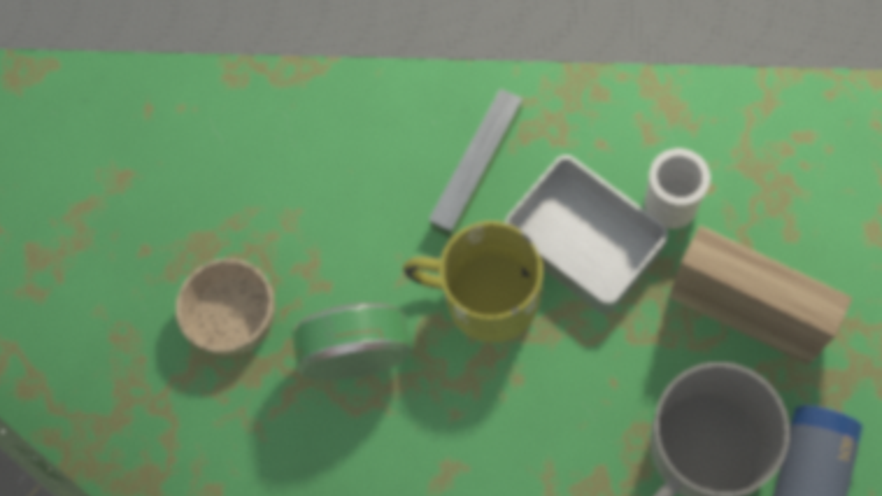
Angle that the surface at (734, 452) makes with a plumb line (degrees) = 90
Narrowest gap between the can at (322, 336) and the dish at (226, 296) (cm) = 2.7
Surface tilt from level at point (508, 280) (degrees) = 0
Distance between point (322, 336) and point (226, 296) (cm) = 13.2
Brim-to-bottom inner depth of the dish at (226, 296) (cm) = 2.9
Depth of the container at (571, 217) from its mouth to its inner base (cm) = 3.2
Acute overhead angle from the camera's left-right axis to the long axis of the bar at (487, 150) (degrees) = 63
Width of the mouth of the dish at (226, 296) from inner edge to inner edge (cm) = 6.8
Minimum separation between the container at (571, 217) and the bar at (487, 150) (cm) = 3.7
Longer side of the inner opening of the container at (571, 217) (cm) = 10.3
